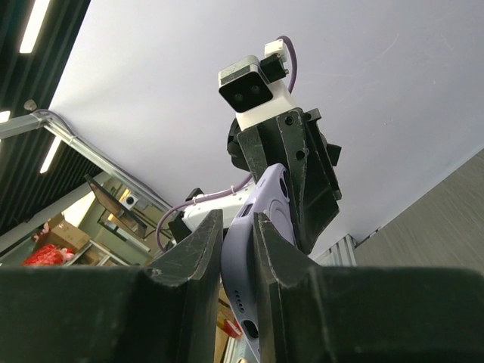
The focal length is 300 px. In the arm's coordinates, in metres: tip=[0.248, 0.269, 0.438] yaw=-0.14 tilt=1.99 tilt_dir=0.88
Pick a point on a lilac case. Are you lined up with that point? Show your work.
Lilac case: at (269, 200)
Where the gripper would land if lowered straight down: (242, 221)
Gap right in the picture ≈ 0.011 m
Gap up in the picture ≈ 0.047 m
Picture right, in the arm's axes = (cos(yaw), sin(yaw)) = (cos(-0.14), sin(-0.14)) = (0.990, -0.140)
Picture up, in the arm's axes = (-sin(yaw), cos(yaw)) = (0.140, 0.990)
Move = gap right · picture right + gap up · picture up = 0.011 · (0.990, -0.140) + 0.047 · (0.140, 0.990) = (0.017, 0.045) m
Target = tip + move = (0.248, 0.269) + (0.017, 0.045) = (0.265, 0.314) m
Length of the move = √(0.017² + 0.045²) = 0.048 m
Lined up (within 0.02 m)? 0.048 ≥ 0.02, so no
